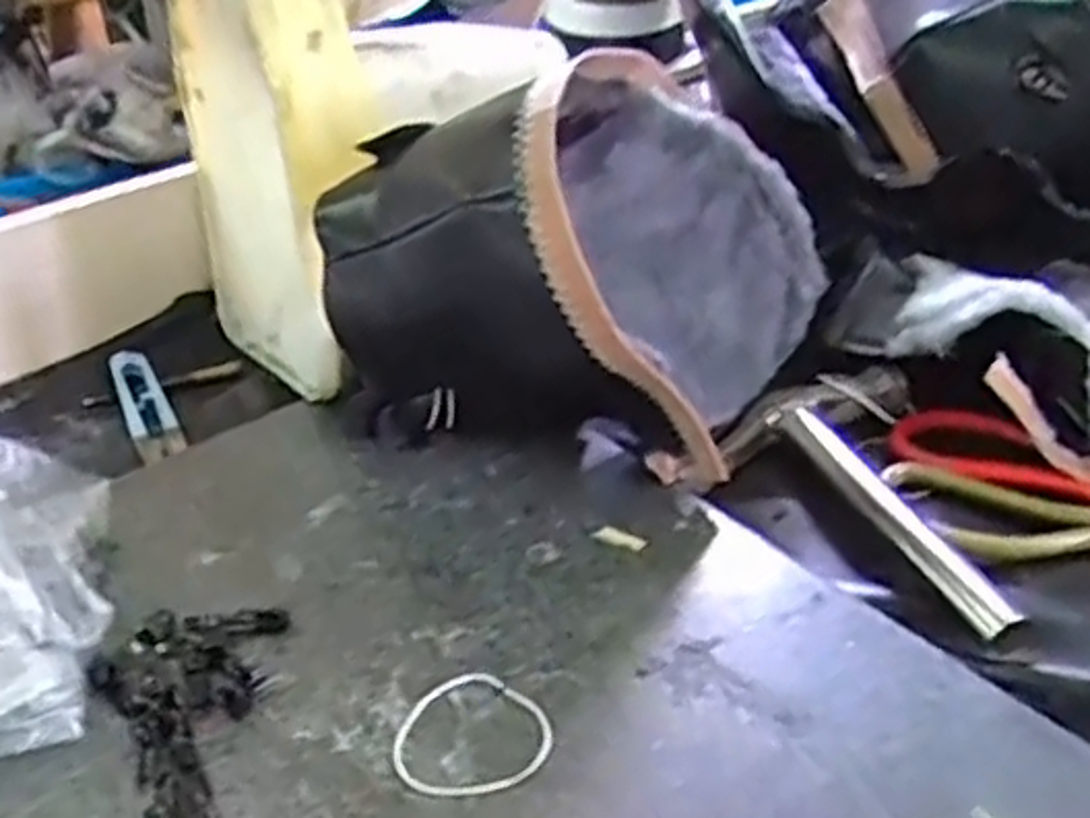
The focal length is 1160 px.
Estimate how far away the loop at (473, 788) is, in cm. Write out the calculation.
Opposite edges: (393, 739), (555, 739)
Actual size ≈ 5.7 cm
Apparent size = 555 - 393 = 162 px
Depth = focal length × actual size / apparent size = 1160 × 5.7 / 162 = 40.8 cm
